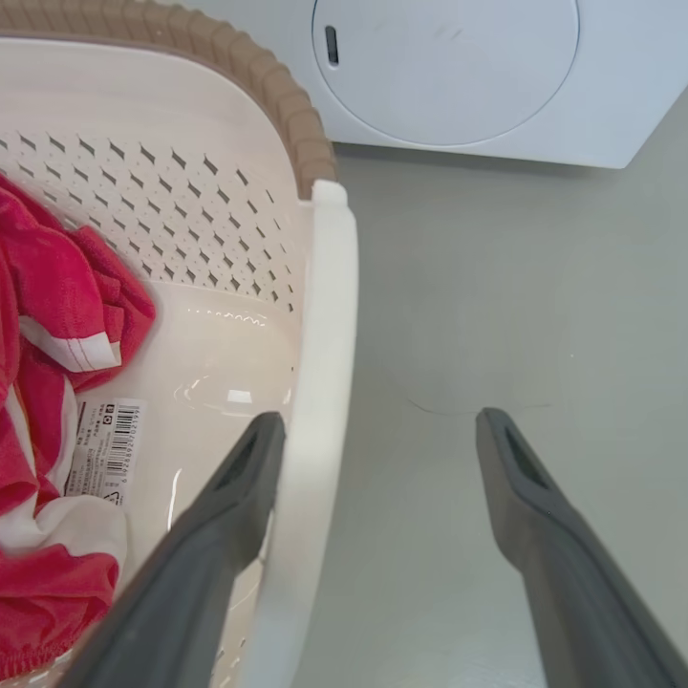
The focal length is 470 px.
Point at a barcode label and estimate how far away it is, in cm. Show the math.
Pixel: (104, 443)
Edge pixels: (77, 443), (133, 454)
Apparent size = √((133 − 77)² + (454 − 443)²) = 57 px
Physical size ≈ 2.6 cm
Distance = focal length × physical size ÷ apparent size = 470 × 2.6 ÷ 57 = 21.4 cm
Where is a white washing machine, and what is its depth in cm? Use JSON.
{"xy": [449, 67], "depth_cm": 18.8}
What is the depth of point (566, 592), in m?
0.066
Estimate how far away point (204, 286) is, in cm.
23.9
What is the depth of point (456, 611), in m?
0.212
